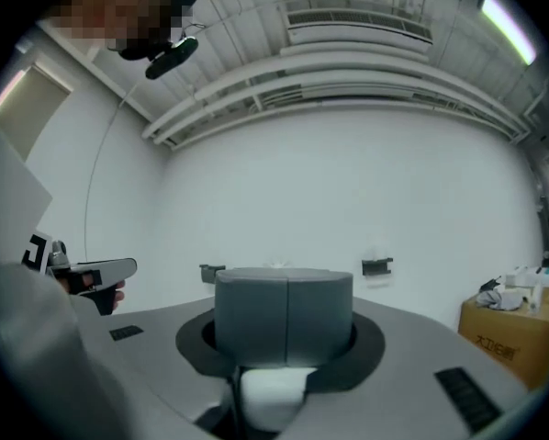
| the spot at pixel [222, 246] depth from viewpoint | 103.7cm |
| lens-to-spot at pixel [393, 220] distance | 74.1cm |
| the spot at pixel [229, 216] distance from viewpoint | 109.6cm |
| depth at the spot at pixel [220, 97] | 114.3cm |
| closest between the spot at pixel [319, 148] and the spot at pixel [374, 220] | the spot at pixel [374, 220] |
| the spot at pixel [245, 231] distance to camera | 101.7cm |
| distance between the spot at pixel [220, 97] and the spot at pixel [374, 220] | 181.9cm |
